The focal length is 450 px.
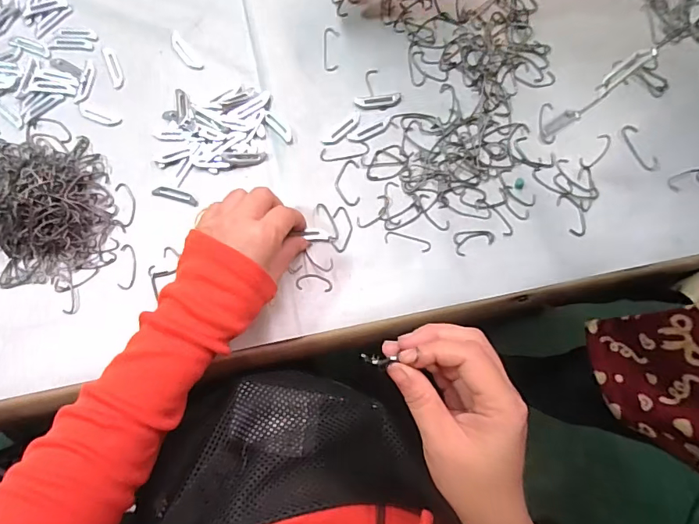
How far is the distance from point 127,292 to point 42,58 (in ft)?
0.77

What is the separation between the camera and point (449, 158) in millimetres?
408

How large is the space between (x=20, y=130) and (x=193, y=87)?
16.0 cm

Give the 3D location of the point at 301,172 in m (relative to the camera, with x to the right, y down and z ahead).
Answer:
(-0.044, -0.079, 0.393)

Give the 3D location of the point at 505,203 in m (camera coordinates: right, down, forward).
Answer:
(0.132, -0.051, 0.408)

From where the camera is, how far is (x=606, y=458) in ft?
3.89

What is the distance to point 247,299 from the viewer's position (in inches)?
12.12

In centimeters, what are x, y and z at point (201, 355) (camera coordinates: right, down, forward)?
(-10.1, 6.3, 29.4)

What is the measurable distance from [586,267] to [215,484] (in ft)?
1.14

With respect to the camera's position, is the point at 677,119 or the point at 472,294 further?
the point at 677,119

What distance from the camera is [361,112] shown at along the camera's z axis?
40.6 centimetres

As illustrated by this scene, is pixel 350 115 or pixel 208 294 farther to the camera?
pixel 350 115

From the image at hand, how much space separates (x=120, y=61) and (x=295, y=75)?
0.532 ft

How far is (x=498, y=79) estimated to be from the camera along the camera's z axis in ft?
1.38

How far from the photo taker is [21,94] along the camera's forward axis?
37.1 cm

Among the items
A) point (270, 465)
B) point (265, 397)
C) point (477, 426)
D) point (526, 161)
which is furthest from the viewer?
point (526, 161)

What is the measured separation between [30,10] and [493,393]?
1.653ft

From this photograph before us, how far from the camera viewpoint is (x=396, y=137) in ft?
1.33

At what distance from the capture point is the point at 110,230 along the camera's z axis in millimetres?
367

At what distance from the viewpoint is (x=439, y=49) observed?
1.380ft

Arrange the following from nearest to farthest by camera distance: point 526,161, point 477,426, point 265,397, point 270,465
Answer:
point 477,426
point 270,465
point 265,397
point 526,161

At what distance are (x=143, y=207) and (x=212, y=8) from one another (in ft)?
0.65
